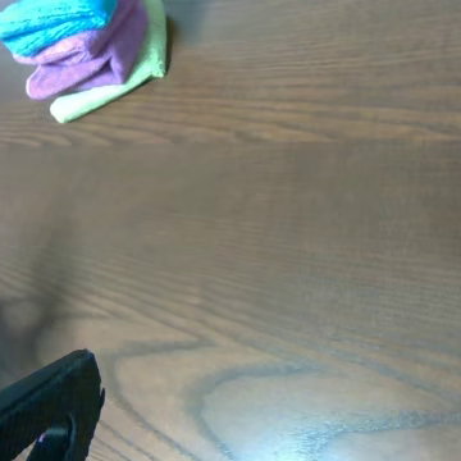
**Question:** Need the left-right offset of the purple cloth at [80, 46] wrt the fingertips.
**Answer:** Left: 21.7cm

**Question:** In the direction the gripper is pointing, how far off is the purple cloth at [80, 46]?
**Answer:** Approx. 37.8cm

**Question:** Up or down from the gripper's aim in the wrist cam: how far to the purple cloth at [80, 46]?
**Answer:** Up: 6.6cm

